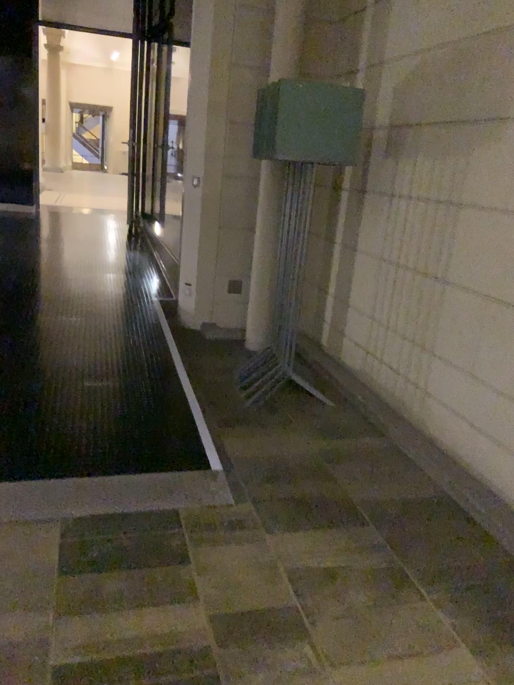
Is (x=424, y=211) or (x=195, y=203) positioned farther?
(x=195, y=203)

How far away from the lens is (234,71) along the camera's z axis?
4.39 meters

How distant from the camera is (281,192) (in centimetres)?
412

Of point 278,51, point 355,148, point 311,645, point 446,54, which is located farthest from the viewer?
point 278,51

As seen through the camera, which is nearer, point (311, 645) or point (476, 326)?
point (311, 645)

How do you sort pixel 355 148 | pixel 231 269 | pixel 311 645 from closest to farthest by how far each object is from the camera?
pixel 311 645 < pixel 355 148 < pixel 231 269

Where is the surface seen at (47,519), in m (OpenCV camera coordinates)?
(-0.79, 0.67, 2.21)

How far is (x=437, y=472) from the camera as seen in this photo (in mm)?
2771

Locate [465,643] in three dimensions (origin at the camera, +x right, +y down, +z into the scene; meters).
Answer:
(0.64, 0.93, 1.82)

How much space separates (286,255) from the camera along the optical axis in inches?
164

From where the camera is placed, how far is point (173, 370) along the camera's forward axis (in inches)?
146

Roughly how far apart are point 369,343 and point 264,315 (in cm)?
86

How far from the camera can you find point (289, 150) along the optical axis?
127 inches

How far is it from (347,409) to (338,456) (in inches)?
25.4

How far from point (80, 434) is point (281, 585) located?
4.23 ft

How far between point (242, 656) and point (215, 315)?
135 inches

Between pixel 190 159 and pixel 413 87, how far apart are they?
6.35 feet

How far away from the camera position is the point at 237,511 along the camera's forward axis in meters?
2.40

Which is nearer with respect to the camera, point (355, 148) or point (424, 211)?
point (424, 211)

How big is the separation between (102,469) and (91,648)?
97cm

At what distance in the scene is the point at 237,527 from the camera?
90.3 inches

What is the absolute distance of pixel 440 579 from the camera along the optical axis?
2104 millimetres

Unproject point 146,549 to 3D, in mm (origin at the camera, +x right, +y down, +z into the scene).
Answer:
(-397, 744, 2113)
